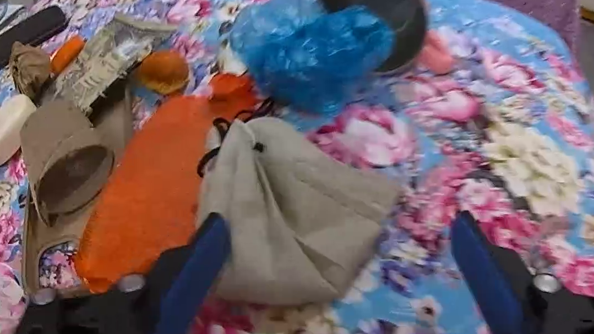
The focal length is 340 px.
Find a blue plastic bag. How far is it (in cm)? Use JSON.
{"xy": [315, 58], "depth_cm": 17.4}
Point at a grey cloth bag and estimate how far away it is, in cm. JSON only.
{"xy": [293, 218], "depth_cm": 13.2}
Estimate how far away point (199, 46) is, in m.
0.259
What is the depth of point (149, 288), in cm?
6.6
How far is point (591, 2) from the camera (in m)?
1.877
